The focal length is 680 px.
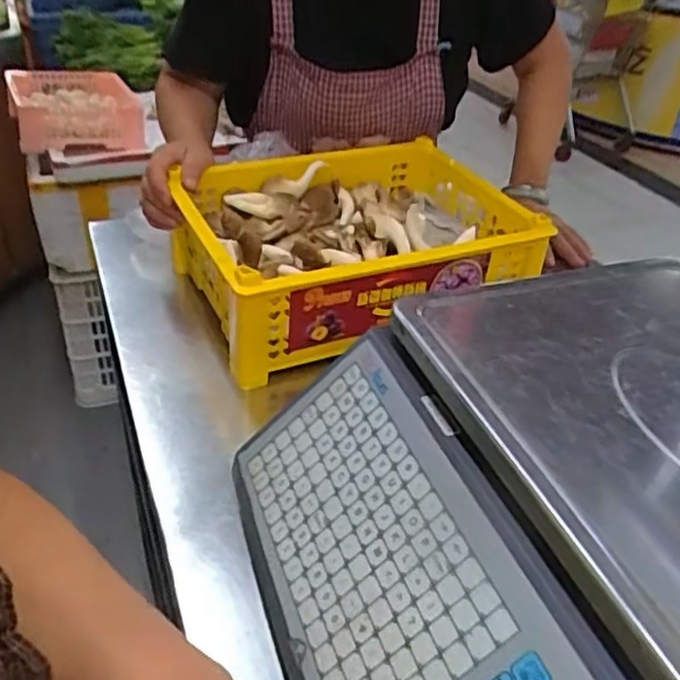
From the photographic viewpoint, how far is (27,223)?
81.74 inches

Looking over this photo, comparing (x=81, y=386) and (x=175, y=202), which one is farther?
(x=81, y=386)

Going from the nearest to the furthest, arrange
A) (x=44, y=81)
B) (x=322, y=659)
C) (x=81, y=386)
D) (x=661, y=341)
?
1. (x=322, y=659)
2. (x=661, y=341)
3. (x=44, y=81)
4. (x=81, y=386)

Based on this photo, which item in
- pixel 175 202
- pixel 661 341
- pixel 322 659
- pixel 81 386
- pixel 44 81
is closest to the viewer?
pixel 322 659

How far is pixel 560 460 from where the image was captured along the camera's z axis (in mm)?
360

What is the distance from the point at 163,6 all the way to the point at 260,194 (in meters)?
2.180

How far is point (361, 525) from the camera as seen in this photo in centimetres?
40.6

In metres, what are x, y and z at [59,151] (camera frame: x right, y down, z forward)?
(-0.667, -0.450, 1.618)

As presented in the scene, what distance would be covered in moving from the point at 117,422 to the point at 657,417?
1.935 meters

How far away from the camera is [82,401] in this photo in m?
2.099

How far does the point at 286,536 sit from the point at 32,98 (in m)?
1.786

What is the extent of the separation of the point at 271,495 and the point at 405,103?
2.082ft

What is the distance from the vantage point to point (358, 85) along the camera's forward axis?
878 mm

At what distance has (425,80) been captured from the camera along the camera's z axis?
0.876m

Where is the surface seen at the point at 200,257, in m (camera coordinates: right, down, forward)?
(-0.153, -0.090, 0.745)

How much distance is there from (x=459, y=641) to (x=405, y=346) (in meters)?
0.186

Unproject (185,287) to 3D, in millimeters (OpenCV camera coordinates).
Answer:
(-183, -62, 802)

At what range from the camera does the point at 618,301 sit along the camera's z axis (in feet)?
1.611

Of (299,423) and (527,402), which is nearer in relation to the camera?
(527,402)

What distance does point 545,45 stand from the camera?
100.9 centimetres

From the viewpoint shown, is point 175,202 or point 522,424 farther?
point 175,202

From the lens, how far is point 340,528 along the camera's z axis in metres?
0.417

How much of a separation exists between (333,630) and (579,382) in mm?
205
